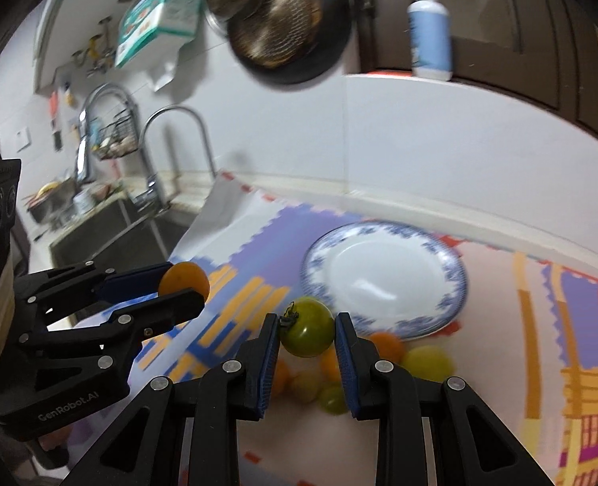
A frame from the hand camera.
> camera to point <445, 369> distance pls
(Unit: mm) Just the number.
149
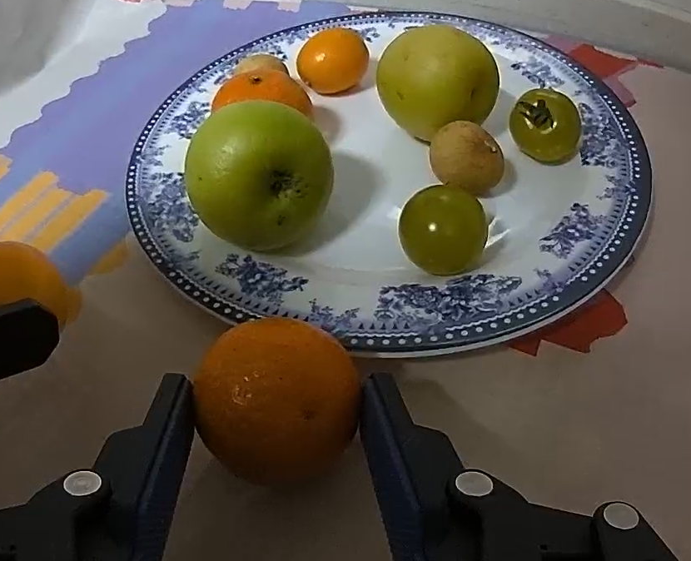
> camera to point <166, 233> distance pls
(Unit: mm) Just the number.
174
